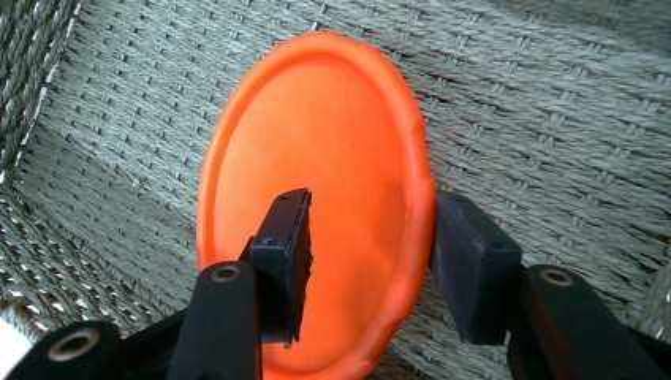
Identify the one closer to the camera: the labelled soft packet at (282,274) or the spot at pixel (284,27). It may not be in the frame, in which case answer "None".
None
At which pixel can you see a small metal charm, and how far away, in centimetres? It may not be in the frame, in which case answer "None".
None
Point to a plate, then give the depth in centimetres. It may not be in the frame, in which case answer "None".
(317,159), 16.0 cm
